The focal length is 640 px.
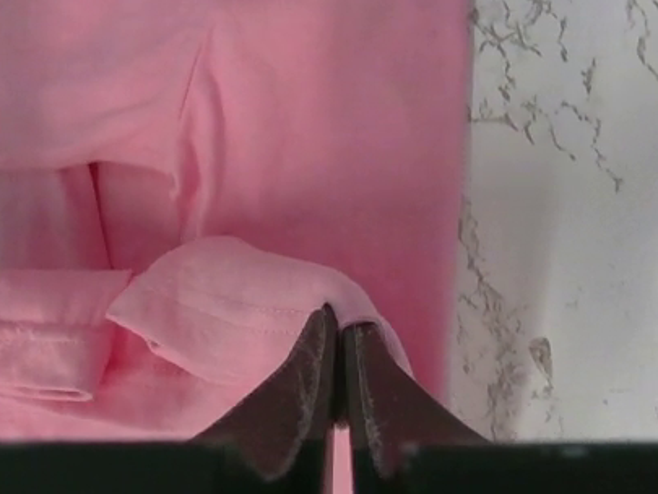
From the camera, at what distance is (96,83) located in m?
0.238

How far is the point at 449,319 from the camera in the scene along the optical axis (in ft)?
0.730

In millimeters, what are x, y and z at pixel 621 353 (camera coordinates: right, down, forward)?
(95, 35, 202)

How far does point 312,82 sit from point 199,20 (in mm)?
46

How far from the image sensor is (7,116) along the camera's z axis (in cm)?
25.9

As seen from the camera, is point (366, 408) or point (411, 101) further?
point (411, 101)

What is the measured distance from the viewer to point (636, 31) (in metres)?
0.180

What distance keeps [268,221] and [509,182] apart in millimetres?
85

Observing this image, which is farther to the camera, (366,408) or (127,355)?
(127,355)

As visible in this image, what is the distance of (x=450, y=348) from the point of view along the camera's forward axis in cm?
22.5

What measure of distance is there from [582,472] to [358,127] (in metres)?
0.187

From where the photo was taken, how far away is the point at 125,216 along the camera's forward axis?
0.259m

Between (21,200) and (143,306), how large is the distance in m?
0.105

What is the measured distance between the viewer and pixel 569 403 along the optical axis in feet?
0.697

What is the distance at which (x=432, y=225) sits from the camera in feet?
0.703

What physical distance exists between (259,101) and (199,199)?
46 millimetres

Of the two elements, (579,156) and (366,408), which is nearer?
(366,408)

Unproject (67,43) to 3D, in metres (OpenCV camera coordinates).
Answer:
(-0.099, -0.078, 0.243)

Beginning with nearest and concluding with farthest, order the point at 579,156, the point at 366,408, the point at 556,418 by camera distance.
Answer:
the point at 366,408 → the point at 579,156 → the point at 556,418

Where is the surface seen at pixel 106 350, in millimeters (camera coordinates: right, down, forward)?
(-73, 34, 210)

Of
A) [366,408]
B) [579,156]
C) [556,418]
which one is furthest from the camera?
[556,418]

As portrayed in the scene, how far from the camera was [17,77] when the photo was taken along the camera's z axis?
255 mm

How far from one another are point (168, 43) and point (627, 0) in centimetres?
15.0
